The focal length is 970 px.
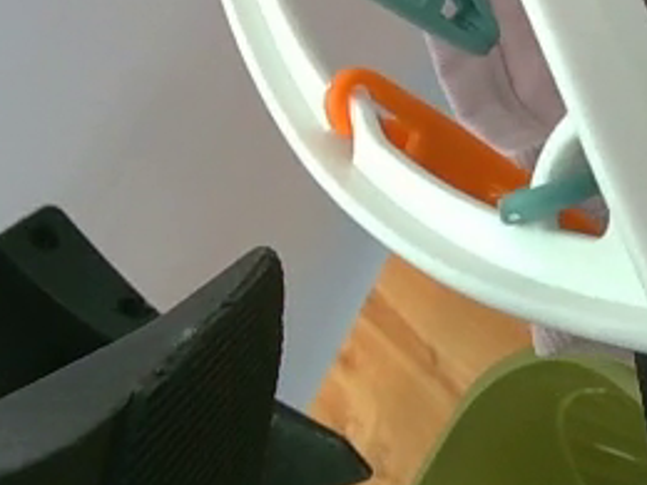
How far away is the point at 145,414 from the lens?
0.091m

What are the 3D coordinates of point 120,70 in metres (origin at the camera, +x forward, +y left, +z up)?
(0.736, 0.149, 0.129)

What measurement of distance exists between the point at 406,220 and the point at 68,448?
7.3 centimetres

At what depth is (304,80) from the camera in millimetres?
180

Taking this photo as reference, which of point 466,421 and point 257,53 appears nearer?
point 257,53

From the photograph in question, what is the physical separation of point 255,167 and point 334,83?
0.640 metres

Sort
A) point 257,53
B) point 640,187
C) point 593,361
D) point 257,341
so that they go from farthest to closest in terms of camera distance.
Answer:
point 593,361, point 257,53, point 257,341, point 640,187

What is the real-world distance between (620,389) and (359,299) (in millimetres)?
450

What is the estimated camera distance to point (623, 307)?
0.102 meters

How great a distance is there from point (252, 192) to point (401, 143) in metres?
0.654

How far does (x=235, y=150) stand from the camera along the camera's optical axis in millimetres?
794

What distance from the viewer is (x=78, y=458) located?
78 mm

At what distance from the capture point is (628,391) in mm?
384

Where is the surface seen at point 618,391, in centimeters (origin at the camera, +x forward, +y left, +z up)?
(41.4, -12.8, -6.5)

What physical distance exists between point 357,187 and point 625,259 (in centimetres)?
5.8

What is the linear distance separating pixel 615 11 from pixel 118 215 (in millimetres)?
696

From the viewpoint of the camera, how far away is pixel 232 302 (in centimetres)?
12.1

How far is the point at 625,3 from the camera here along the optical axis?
10.7cm

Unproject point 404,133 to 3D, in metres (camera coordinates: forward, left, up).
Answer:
(0.166, -0.014, 0.019)

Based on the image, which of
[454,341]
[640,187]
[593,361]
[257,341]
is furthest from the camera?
[454,341]

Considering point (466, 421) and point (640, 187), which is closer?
point (640, 187)

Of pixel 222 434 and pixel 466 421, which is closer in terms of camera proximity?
pixel 222 434

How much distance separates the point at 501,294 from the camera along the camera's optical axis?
0.117m
